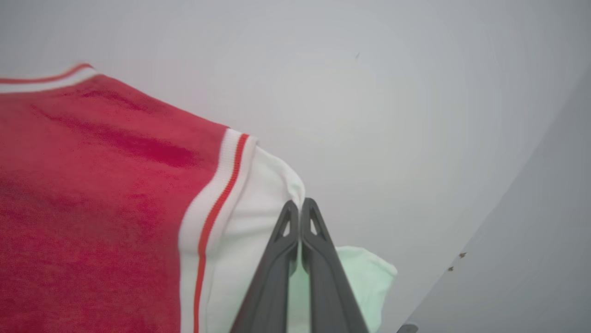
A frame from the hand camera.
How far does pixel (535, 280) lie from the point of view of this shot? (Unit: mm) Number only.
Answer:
434
